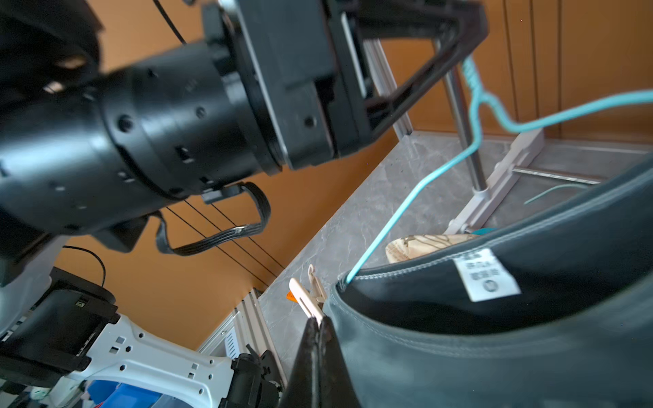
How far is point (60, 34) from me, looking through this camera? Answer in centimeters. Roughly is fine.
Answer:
About 7 centimeters
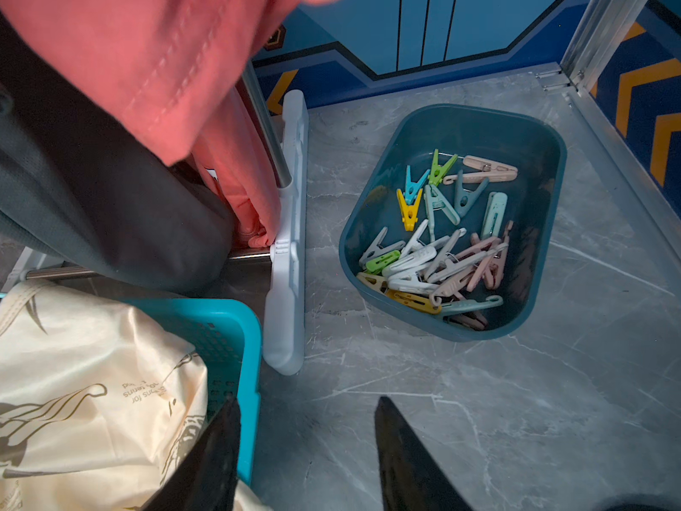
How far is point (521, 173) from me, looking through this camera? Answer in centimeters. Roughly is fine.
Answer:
About 36 centimeters
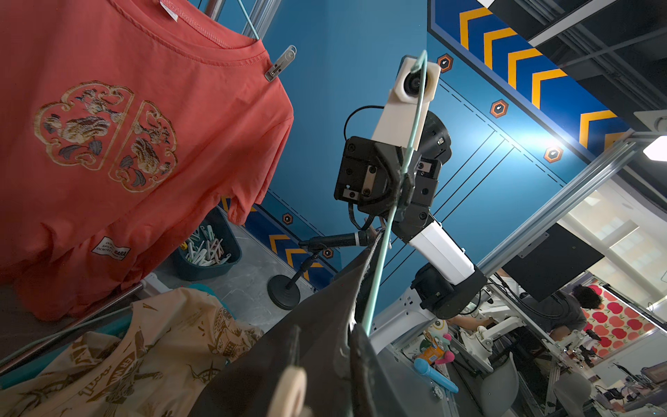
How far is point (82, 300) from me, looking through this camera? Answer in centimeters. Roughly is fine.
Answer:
About 41 centimeters
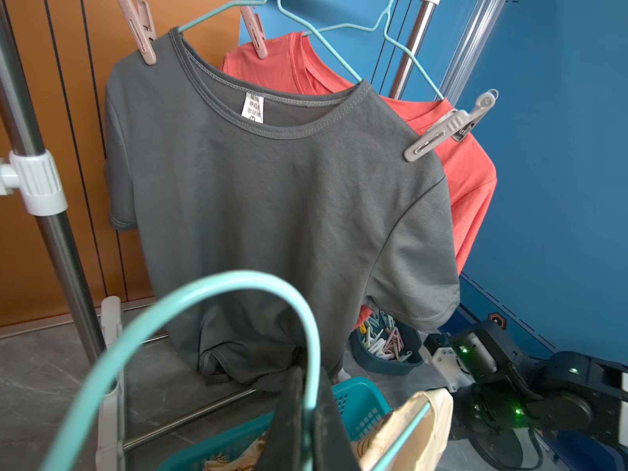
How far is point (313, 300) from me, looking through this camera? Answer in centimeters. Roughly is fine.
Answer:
About 35 centimeters
